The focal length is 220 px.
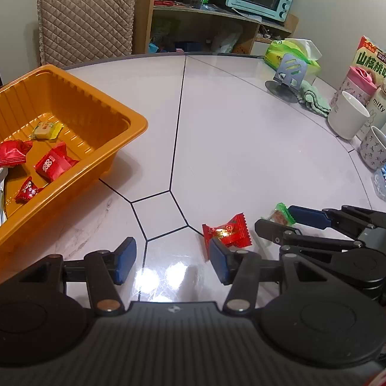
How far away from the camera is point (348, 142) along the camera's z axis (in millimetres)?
417

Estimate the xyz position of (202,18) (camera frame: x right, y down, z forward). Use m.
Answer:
(0.088, -1.085, 1.072)

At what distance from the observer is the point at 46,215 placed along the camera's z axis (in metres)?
0.175

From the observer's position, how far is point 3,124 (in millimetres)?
207

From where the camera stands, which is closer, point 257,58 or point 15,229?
point 15,229

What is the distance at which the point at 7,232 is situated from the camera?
110 millimetres

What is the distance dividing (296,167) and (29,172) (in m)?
0.368

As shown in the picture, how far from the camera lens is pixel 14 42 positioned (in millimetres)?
650

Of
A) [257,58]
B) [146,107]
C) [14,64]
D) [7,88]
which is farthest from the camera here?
[14,64]

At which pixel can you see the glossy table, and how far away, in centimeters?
(238, 133), 32.4 centimeters

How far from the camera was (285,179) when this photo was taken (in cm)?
29.1

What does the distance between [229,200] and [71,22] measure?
97.2cm

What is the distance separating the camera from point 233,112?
1.160 feet

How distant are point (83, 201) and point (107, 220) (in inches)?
1.36

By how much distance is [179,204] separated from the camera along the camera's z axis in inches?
9.22

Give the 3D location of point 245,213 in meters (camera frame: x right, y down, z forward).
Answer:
(0.060, 0.023, 0.247)

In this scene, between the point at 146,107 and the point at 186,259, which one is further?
the point at 146,107

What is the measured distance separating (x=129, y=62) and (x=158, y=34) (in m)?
0.892
